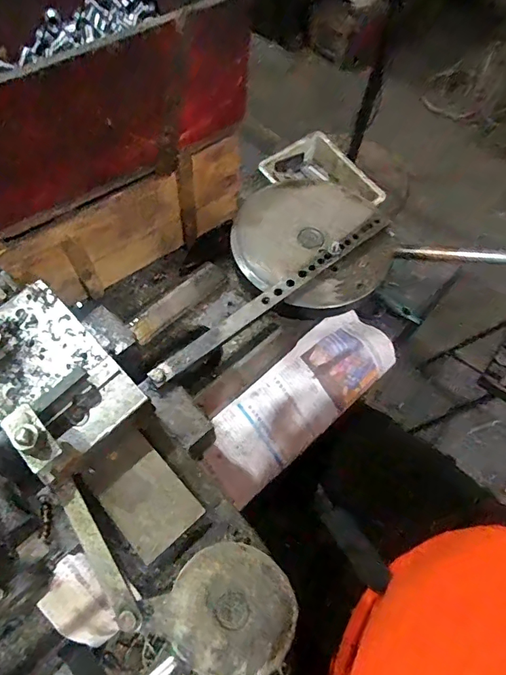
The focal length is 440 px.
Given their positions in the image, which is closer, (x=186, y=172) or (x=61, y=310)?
(x=61, y=310)

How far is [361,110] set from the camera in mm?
1895

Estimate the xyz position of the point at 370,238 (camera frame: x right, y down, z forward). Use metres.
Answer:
(0.134, -0.113, 0.542)

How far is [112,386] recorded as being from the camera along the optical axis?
0.390m

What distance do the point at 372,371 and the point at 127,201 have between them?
1.298 ft

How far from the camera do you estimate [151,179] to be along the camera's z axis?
1.848 feet

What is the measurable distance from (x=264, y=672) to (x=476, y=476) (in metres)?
1.224

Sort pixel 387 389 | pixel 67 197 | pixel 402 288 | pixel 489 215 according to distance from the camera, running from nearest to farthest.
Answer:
pixel 67 197, pixel 402 288, pixel 387 389, pixel 489 215

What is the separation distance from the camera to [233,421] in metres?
0.552

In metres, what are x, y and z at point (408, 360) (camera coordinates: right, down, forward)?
(0.465, 0.074, 1.395)

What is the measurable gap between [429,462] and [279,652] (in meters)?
0.365

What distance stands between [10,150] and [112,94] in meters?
0.115

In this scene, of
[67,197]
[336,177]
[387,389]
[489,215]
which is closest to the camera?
[67,197]

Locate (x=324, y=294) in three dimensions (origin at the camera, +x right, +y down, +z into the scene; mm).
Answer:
(78, -47, 514)

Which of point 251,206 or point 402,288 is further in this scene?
point 402,288

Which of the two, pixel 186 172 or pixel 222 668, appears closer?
pixel 222 668

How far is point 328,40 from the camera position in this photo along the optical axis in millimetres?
2193

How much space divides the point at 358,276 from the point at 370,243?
44mm

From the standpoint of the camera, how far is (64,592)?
0.465 metres

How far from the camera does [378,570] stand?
472 millimetres

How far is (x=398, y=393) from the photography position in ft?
4.575

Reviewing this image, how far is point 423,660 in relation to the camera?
0.285 m

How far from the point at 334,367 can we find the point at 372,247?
0.529 feet
